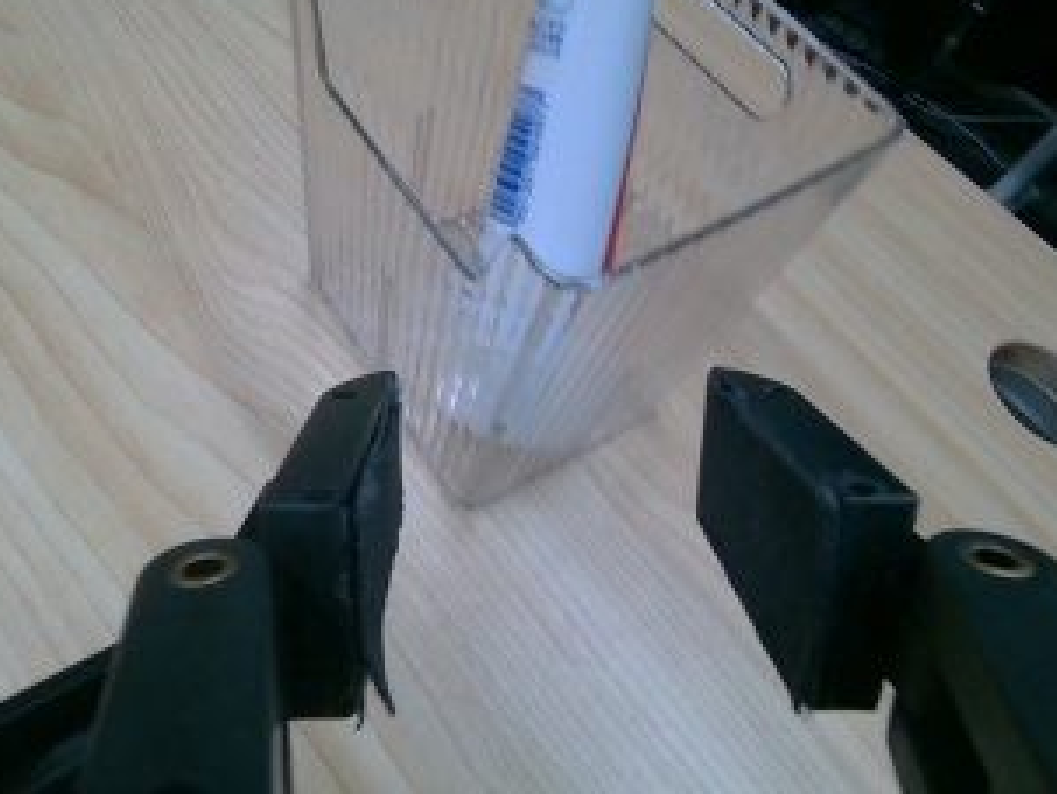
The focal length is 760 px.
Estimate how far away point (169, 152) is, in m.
0.265
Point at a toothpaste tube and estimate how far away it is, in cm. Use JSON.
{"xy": [572, 117], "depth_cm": 16.8}
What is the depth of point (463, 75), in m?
0.219
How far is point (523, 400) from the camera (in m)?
0.163
